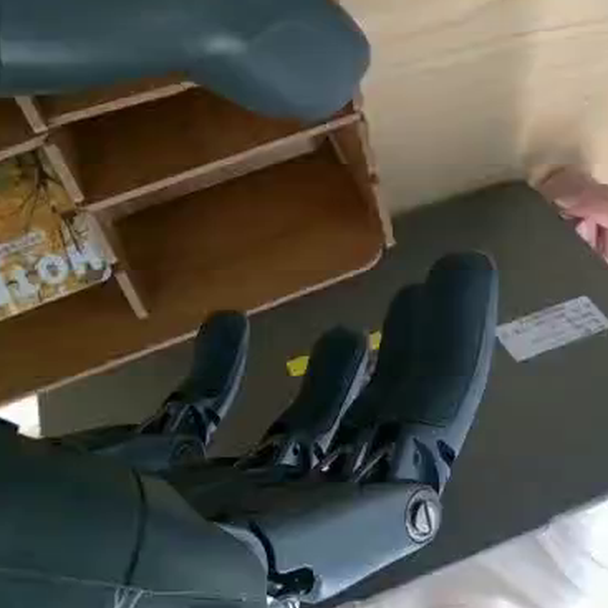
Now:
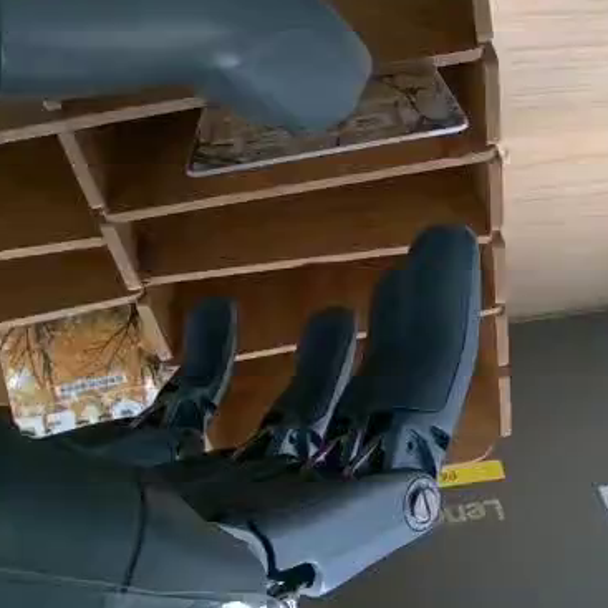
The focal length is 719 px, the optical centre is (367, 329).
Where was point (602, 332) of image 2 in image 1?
[474, 209]
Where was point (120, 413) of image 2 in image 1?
[46, 269]
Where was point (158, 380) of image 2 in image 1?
[76, 233]
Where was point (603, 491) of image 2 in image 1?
[495, 330]
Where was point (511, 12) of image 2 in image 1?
out of view
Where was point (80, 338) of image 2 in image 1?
out of view
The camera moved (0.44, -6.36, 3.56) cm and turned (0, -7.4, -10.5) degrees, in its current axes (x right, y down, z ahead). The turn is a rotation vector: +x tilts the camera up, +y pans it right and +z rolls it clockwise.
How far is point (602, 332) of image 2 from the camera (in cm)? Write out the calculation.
Same point in image 1: (474, 209)
Lens distortion: small
With the camera's turn undone = (474, 209) rotated by (0, 7.4, 10.5) degrees = (592, 236)
Parallax in y = 236 - 332 = -96 px
Pixels from centre = 236 - 329 = -93 px
Depth = (focal length × move down - pixels from centre × move ahead) / parallax = (719 × (-6.36) - (-93) × 3.56) / (-96) = (-4572.84 - (-331.08)) / (-96) = -4241.76 / (-96) = 44.2 cm
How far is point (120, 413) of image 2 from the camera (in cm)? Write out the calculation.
Same point in image 1: (46, 269)
Lens distortion: small
With the camera's turn undone = (46, 269) rotated by (0, 7.4, 10.5) degrees = (167, 225)
Parallax in y = 225 - 413 = -188 px
Pixels from centre = 225 - 329 = -104 px
Depth = (focal length × move down - pixels from centre × move ahead) / parallax = (719 × (-6.36) - (-104) × 3.56) / (-188) = (-4572.84 - (-370.24)) / (-188) = -4202.6 / (-188) = 22.4 cm
